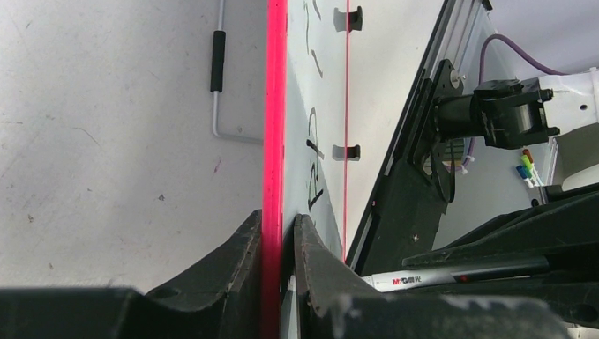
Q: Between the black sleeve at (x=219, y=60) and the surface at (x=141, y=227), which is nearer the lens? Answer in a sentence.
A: That would be the surface at (x=141, y=227).
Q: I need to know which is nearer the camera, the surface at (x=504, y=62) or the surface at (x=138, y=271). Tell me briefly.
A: Going with the surface at (x=138, y=271).
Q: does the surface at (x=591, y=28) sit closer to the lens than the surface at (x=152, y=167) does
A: No
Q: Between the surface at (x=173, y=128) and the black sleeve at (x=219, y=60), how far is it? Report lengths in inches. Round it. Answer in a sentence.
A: It comes to 3 inches.
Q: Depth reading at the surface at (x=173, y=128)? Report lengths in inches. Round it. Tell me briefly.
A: Close to 12 inches.
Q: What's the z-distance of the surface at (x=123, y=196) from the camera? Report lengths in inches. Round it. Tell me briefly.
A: Looks like 11 inches.
